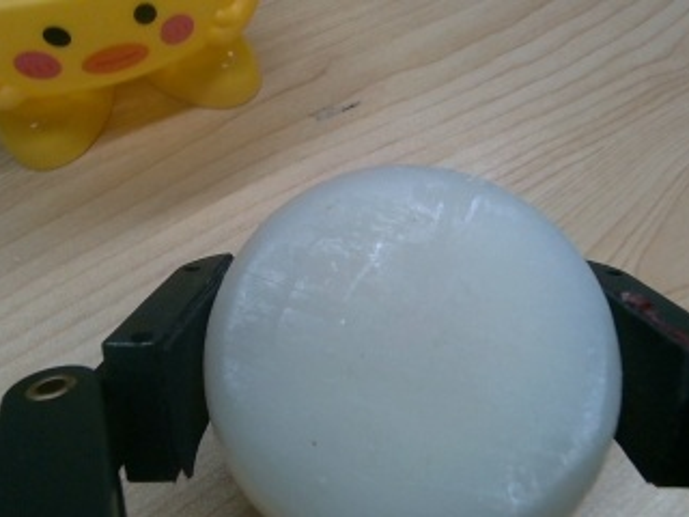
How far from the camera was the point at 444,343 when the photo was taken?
68mm

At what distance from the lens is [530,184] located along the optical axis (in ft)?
0.508

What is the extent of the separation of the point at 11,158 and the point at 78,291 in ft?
0.190

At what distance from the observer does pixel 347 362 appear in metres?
0.068

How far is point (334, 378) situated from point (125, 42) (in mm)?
103

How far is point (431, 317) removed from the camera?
0.070 meters

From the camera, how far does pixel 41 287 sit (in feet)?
0.432

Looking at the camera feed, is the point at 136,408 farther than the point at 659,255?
No

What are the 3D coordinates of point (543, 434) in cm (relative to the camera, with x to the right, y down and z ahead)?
(2.8, 2.4, 6.4)

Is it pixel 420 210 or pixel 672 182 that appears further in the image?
pixel 672 182

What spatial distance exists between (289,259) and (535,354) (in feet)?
0.130

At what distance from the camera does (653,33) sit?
19.5 cm

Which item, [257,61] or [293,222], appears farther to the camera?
[257,61]

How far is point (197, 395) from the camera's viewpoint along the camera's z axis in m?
0.076

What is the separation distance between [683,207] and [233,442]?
0.526ft

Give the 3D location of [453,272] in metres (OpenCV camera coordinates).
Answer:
(0.017, 0.002, 0.072)

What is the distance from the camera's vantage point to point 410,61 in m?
0.181

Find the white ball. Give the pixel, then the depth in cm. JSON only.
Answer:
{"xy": [410, 345], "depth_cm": 6.9}
